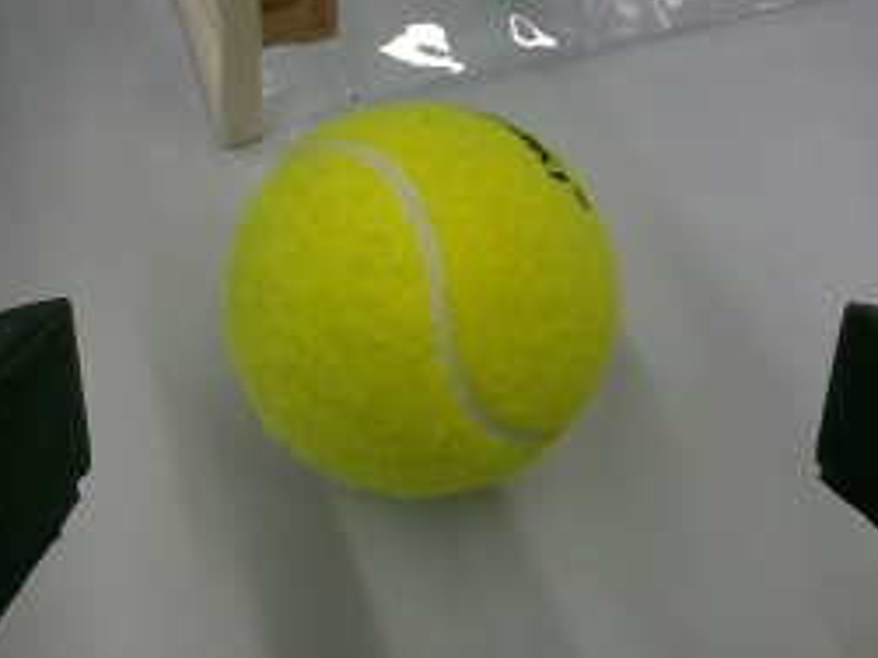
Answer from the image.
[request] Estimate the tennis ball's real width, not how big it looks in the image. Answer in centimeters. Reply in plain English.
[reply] The breadth of the tennis ball is about 6.3 cm.
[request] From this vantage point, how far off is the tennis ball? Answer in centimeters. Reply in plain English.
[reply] Along the camera's viewing axis, the tennis ball is 10.4 cm out.
